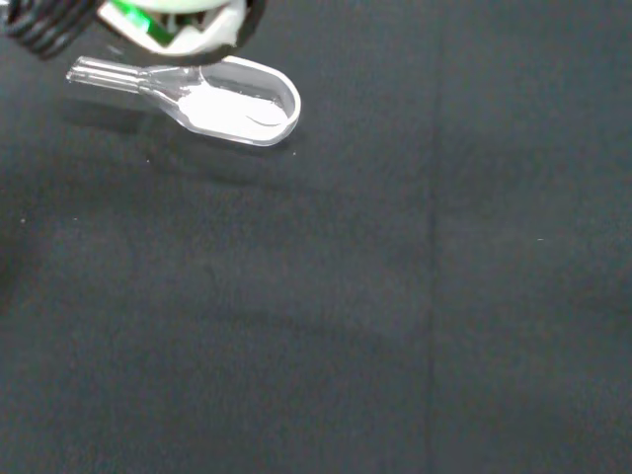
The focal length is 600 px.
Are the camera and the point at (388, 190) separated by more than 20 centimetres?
yes

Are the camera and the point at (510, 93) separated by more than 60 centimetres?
no

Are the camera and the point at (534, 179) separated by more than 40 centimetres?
no

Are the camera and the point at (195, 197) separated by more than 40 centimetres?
no

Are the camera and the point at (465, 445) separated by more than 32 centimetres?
no

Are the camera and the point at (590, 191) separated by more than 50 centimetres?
no

